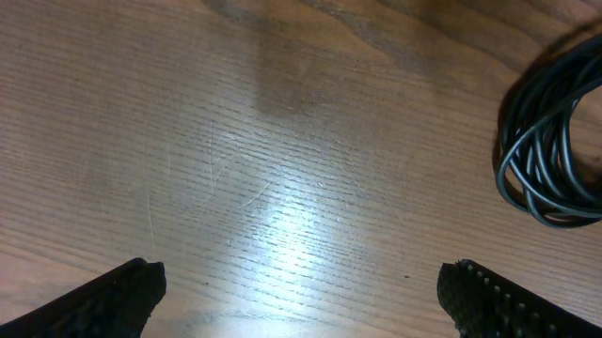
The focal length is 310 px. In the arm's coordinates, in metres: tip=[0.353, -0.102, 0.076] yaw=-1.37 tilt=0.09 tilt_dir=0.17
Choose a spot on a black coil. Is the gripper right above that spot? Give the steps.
Black coil: pixel (562, 202)
Going straight down, the gripper lands at: (301, 174)
Offset right in the image ≈ 0.135 m
Offset up in the image ≈ -0.006 m
Image right, in the arm's axes = (cos(yaw), sin(yaw)) = (cos(-1.37), sin(-1.37)) = (0.199, -0.980)
Image up, in the arm's axes = (-sin(yaw), cos(yaw)) = (0.980, 0.199)
Move = offset right × image right + offset up × image up = 0.135 × (0.199, -0.980) + (-0.006) × (0.980, 0.199) = (0.021, -0.133) m
Goal = tip + move = (0.353, -0.102) + (0.021, -0.133) = (0.374, -0.235) m
Distance to move = √(0.021² + (-0.133)²) = 0.135 m
Lined up (within 0.02 m)? 0.135 ≥ 0.02, so no
